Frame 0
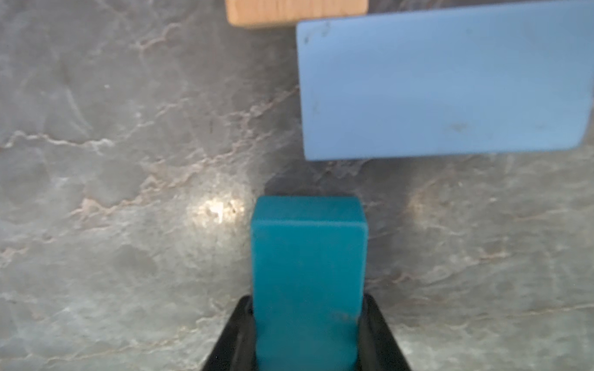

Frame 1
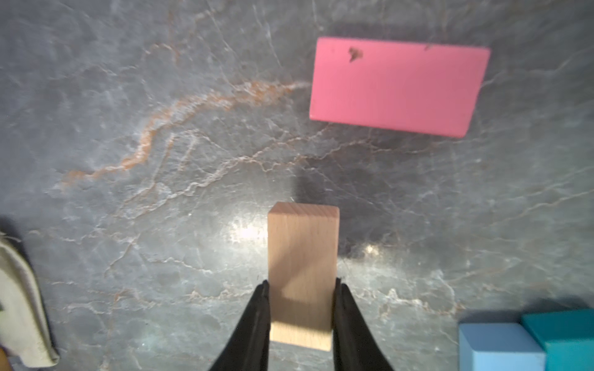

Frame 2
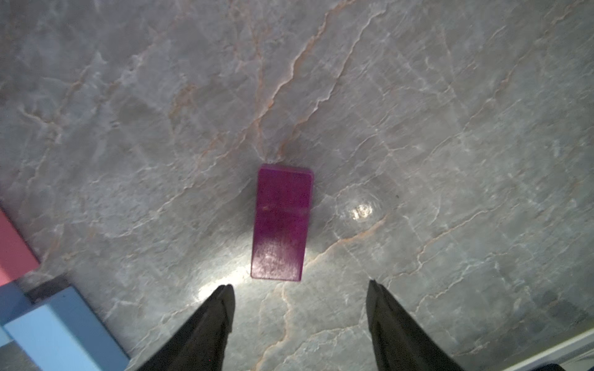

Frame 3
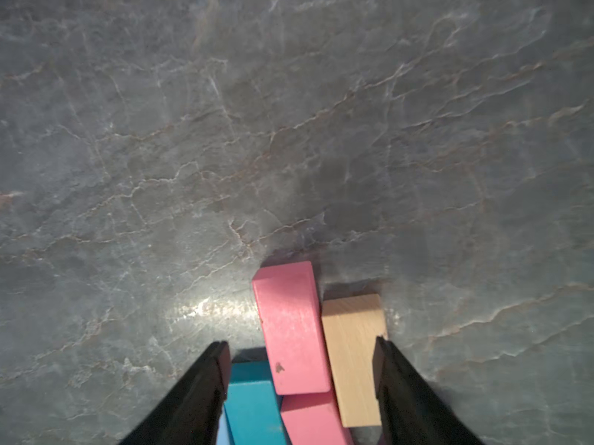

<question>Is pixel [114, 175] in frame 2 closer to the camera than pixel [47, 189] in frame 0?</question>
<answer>Nope</answer>
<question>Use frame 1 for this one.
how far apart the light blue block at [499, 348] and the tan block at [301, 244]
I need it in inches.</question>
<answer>4.3 inches</answer>
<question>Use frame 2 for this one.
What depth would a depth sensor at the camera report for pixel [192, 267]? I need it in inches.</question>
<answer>5.1 inches</answer>
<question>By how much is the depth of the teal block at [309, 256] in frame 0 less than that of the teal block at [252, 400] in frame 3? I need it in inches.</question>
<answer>2.3 inches</answer>
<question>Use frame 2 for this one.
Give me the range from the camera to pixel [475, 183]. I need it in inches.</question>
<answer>5.1 inches</answer>
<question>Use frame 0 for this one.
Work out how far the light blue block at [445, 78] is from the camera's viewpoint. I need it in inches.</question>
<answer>2.3 inches</answer>
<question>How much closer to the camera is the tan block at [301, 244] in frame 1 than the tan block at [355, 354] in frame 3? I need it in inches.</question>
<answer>1.6 inches</answer>
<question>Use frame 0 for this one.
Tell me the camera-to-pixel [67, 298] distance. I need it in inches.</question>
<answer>4.4 inches</answer>
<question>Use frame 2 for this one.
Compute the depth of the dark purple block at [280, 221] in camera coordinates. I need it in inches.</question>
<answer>4.4 inches</answer>
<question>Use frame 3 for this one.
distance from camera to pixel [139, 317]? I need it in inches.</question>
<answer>6.0 inches</answer>
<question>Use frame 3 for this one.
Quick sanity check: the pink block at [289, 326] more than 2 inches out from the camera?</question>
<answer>Yep</answer>
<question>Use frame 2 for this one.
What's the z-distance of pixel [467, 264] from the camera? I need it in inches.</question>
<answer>5.5 inches</answer>
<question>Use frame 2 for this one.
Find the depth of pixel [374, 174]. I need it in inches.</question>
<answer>4.9 inches</answer>
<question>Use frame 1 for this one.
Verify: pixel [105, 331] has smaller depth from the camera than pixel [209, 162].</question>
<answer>Nope</answer>
